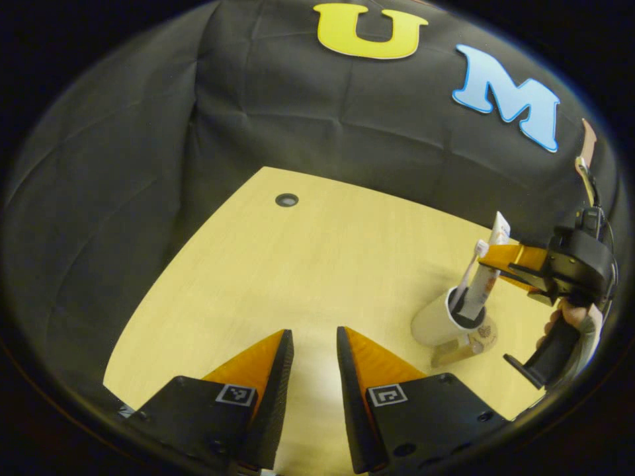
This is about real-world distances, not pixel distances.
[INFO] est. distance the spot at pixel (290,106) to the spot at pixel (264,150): 21.0 centimeters
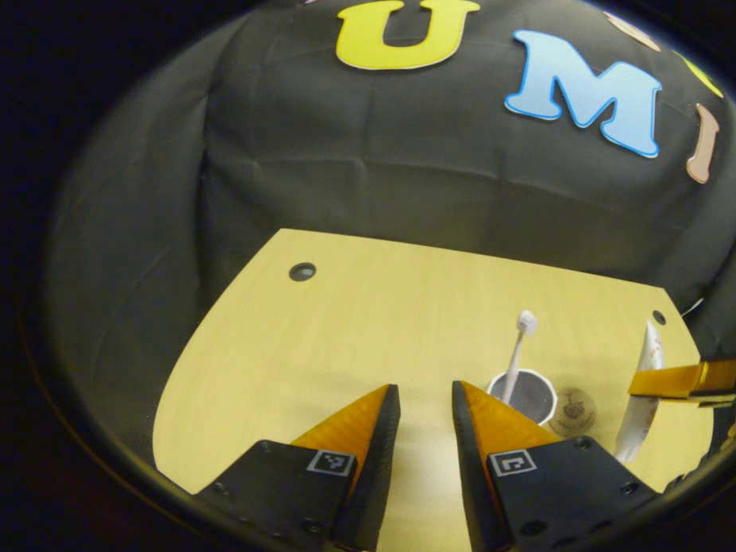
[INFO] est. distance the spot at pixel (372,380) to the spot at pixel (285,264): 33.9 centimeters
